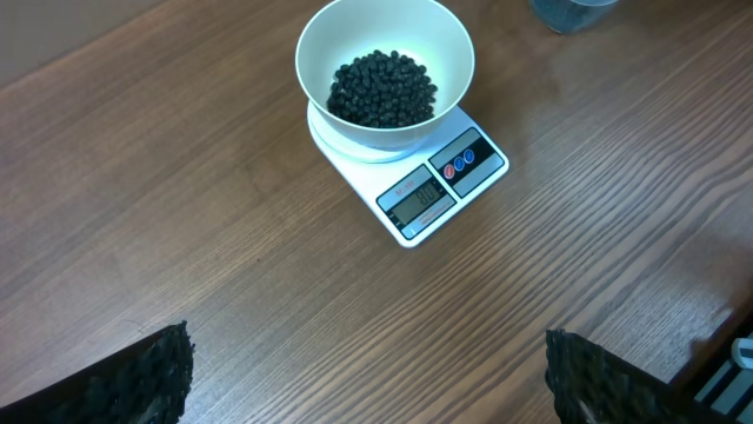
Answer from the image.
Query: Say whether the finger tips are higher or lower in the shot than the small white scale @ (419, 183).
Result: In the shot, the finger tips appear lower than the small white scale @ (419, 183).
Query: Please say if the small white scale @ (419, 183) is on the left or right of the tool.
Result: I'm going with right.
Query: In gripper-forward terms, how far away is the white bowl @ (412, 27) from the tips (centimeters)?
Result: About 37.9 centimeters.
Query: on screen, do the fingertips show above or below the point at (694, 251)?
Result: In the photo, the fingertips are below the point at (694, 251).
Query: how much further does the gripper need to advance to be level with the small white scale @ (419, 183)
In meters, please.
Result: 0.300 meters from the fingertips.
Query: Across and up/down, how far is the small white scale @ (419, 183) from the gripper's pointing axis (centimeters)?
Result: It's 4.4 centimeters to the right and 7.5 centimeters down in the gripper's frame.
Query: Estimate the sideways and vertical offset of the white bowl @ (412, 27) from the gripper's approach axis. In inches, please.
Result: The in-plane displacement from the gripper axis to the white bowl @ (412, 27) amounts to 1.5 inches to the right and 2.8 inches up.
